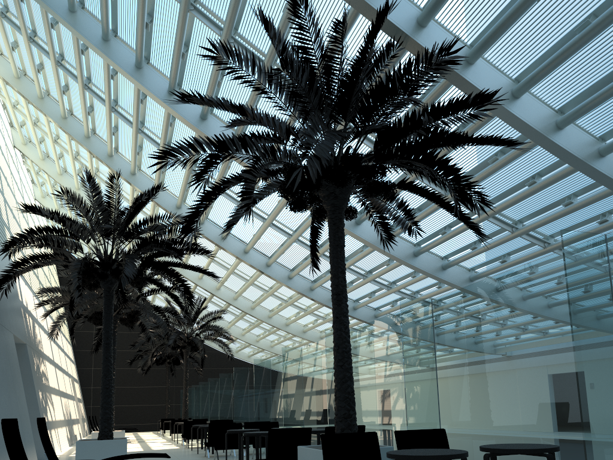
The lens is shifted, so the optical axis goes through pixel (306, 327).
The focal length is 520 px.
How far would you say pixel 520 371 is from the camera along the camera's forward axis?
570cm

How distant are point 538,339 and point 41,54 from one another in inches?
679

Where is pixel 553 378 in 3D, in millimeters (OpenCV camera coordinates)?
(2488, 520, 5258)

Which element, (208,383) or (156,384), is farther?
(156,384)

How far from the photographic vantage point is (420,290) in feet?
58.8

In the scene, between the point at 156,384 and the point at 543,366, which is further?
the point at 156,384

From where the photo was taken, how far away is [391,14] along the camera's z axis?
793cm

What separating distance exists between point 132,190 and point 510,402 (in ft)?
57.6

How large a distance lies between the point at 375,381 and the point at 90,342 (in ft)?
98.5

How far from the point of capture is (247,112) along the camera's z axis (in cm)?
717

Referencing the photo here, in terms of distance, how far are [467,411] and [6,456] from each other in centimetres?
812

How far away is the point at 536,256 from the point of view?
504 inches

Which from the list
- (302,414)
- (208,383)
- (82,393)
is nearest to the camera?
(302,414)

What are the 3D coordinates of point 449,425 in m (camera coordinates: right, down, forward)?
(1.89, 1.30, 6.91)

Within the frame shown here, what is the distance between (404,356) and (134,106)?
11.5 metres

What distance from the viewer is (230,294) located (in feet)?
82.8

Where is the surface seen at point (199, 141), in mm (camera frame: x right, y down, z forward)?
(-1472, -2549, 7152)

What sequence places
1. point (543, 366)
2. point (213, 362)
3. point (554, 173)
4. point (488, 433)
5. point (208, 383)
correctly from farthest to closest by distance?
point (213, 362), point (208, 383), point (554, 173), point (488, 433), point (543, 366)

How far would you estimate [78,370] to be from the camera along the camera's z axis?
112 ft

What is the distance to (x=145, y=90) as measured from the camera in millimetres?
12876

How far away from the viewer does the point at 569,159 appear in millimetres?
8896

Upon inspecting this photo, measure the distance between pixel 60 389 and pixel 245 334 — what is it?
471 inches

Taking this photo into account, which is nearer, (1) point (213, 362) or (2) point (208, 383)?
(2) point (208, 383)
